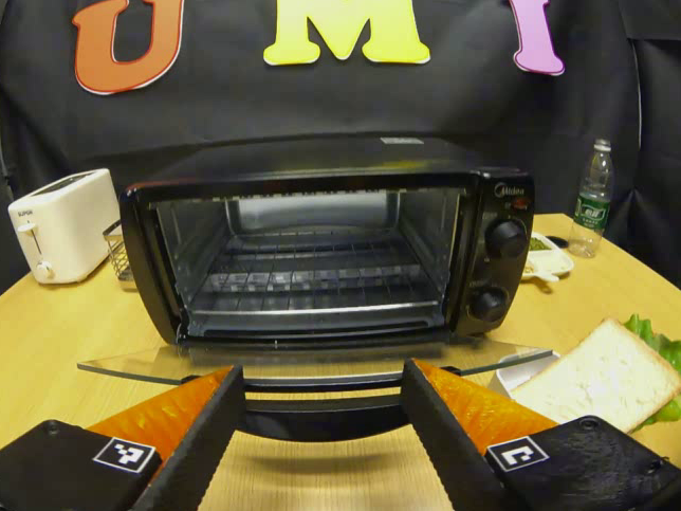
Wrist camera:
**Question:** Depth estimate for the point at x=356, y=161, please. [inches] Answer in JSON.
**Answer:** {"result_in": 9.5}

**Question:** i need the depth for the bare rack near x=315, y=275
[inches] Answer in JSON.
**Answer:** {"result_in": 14.0}

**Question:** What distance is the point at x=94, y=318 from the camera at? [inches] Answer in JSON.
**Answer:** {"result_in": 12.8}

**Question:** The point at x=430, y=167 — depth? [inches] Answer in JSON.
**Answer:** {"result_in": 8.8}

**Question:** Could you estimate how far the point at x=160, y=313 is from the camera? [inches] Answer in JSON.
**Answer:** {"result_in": 10.1}

